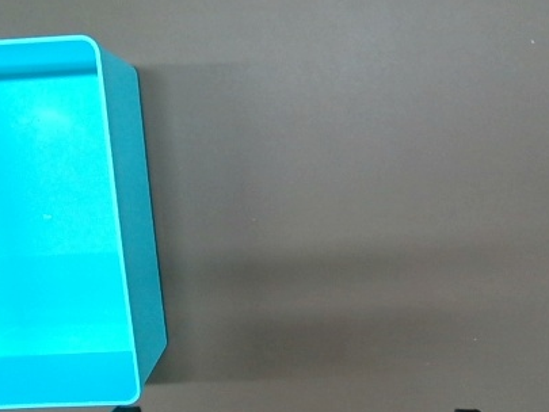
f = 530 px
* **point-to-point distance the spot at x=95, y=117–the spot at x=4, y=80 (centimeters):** 9.7
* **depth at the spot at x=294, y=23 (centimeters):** 52.1
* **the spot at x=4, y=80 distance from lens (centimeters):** 56.3
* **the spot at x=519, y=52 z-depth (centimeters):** 49.6
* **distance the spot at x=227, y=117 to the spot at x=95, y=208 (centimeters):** 16.9
